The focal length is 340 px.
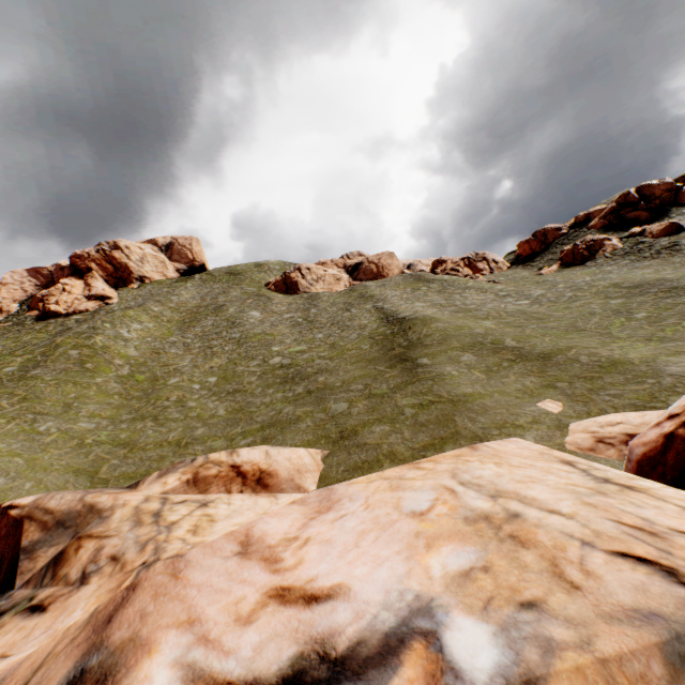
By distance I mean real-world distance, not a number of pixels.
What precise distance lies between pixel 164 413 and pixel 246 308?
27407 mm

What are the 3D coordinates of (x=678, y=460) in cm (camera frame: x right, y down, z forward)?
(640, 226, 653)

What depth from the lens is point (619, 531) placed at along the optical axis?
9.64 ft

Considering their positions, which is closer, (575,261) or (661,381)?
(661,381)

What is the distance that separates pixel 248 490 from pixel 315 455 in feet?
11.0

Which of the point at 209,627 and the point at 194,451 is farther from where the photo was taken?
the point at 194,451

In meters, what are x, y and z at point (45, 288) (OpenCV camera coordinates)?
(-60.11, -10.94, 69.31)

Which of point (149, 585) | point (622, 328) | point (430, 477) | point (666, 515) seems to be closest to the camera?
point (149, 585)

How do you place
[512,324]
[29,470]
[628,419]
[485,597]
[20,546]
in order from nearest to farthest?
[485,597]
[20,546]
[628,419]
[29,470]
[512,324]

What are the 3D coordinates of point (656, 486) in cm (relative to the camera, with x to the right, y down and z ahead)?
(395, 181, 431)

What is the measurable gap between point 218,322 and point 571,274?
146ft

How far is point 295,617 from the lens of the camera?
2521 mm

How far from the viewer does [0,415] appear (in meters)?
21.4

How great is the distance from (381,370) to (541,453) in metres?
17.7

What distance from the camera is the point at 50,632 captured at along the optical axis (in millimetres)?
6656

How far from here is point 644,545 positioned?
2.72 meters

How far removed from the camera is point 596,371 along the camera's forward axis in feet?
54.8

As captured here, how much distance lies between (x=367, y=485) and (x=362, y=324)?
3114 centimetres

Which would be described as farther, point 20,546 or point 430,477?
point 20,546

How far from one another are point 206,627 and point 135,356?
121ft

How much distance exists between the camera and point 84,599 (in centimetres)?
733

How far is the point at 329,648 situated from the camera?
2.20 metres

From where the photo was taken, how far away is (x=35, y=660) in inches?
111
